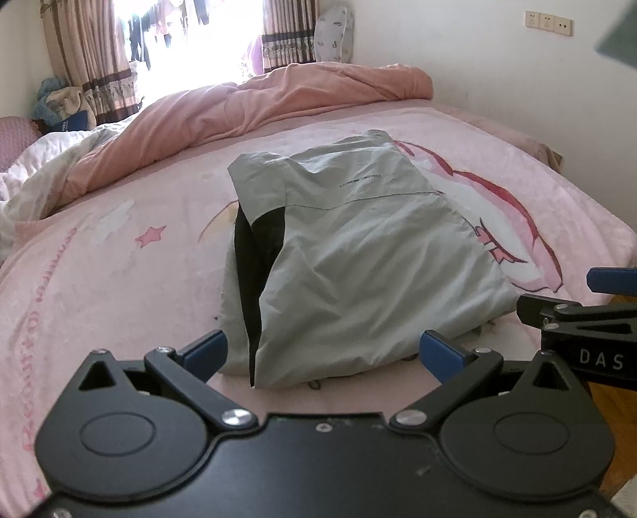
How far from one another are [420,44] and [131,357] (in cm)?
229.8

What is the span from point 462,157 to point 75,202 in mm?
1058

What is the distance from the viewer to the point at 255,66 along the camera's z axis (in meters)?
2.588

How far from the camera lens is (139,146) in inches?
28.15

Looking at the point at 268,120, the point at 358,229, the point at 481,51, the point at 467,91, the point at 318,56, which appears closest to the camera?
the point at 358,229

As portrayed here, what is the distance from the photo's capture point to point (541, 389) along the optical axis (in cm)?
6.0

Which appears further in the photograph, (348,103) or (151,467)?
(348,103)

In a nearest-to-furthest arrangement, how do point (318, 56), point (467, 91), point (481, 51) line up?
point (481, 51), point (467, 91), point (318, 56)

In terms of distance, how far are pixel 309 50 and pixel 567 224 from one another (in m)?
3.010

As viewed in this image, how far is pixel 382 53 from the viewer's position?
200.8cm

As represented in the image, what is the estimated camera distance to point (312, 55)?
8.160 feet

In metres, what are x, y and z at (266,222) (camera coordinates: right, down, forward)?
(-0.062, -0.045, 0.302)

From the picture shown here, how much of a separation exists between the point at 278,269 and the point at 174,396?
18.8 centimetres

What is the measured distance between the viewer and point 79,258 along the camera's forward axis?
1.370 ft

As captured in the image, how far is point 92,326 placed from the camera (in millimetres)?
293

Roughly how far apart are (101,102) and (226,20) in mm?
1626

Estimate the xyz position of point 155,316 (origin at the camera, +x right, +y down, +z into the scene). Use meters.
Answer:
(-0.200, 0.059, 0.306)

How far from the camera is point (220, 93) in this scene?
2.743ft

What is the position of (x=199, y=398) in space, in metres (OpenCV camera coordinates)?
(-0.033, 0.034, 0.066)

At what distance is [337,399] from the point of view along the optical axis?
8.70 inches

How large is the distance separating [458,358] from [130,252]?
480 mm

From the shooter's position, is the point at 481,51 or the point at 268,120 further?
the point at 481,51

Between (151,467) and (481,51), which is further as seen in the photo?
(481,51)
